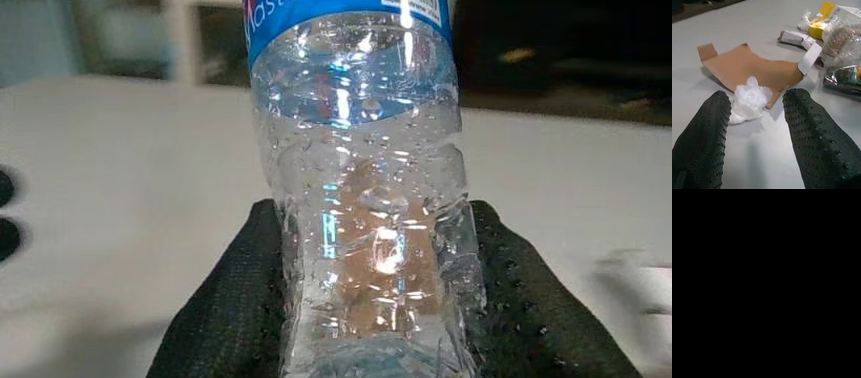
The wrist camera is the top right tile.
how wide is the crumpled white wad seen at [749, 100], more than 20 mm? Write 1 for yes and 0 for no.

1

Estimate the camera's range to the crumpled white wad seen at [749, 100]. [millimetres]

Depth: 249 mm.

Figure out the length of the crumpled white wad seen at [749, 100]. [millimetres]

It's about 66 mm long.

